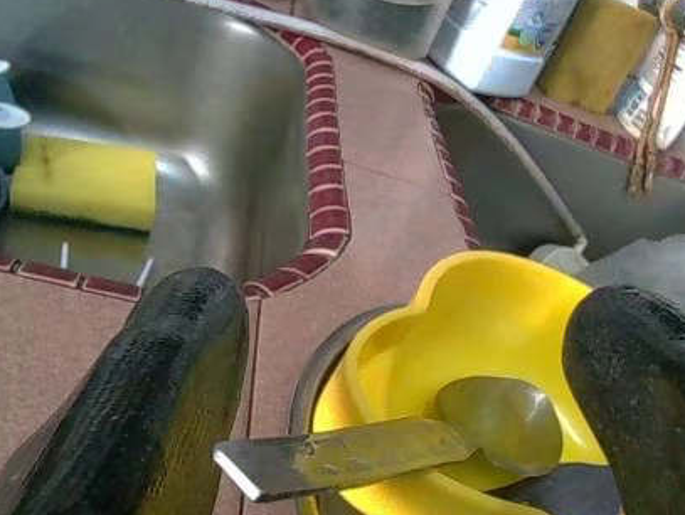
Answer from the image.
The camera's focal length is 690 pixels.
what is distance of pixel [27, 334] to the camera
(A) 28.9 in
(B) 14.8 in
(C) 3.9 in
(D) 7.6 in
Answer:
D
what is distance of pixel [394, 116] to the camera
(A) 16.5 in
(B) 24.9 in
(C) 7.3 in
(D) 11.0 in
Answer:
A
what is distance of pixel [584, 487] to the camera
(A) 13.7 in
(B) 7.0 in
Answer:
B
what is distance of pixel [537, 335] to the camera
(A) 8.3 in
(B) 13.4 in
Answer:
A
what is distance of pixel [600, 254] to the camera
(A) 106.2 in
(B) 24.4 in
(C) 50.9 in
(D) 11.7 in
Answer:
B
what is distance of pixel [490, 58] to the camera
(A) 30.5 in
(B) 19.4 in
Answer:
B
